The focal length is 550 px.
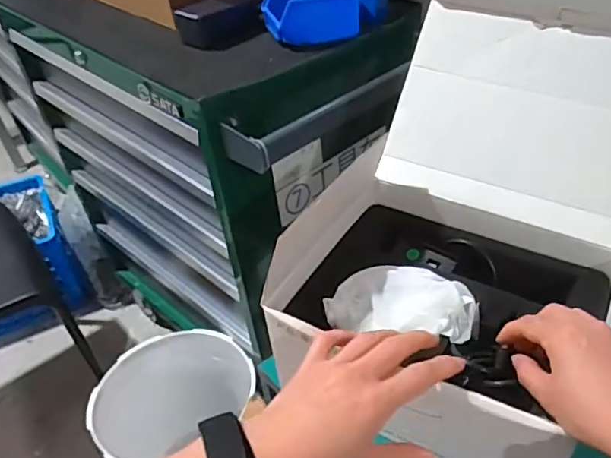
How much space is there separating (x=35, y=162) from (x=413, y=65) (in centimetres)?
195.2

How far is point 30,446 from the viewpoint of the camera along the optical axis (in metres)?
1.40

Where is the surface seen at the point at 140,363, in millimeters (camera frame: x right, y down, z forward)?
(-329, 275, 1173)

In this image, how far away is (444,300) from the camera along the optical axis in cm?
46.6

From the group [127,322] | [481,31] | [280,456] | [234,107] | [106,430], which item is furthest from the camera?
[127,322]

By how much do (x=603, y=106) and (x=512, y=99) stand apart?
0.288 ft

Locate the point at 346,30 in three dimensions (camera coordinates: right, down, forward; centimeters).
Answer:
(6.7, -31.1, 87.2)

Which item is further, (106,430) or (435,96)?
(106,430)

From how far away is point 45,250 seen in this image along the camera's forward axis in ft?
5.22

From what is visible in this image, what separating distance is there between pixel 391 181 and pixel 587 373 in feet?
0.99

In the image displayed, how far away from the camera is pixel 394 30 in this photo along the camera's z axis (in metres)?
0.92

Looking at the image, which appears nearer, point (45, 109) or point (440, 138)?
point (440, 138)

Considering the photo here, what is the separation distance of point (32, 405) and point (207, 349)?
0.57 metres

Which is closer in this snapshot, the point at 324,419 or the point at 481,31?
the point at 324,419

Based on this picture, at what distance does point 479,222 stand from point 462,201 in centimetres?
2.8

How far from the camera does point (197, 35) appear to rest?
868 mm

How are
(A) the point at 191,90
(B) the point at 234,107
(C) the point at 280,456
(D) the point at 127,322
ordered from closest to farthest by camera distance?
(C) the point at 280,456 → (B) the point at 234,107 → (A) the point at 191,90 → (D) the point at 127,322

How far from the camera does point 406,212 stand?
59.1 cm

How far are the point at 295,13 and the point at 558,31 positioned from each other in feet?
1.41

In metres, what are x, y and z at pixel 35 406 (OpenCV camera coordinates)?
(-0.665, 0.447, 1.478)

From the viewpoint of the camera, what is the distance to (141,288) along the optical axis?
60.12 inches

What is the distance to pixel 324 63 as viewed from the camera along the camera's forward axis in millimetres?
881

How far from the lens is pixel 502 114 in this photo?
1.807ft
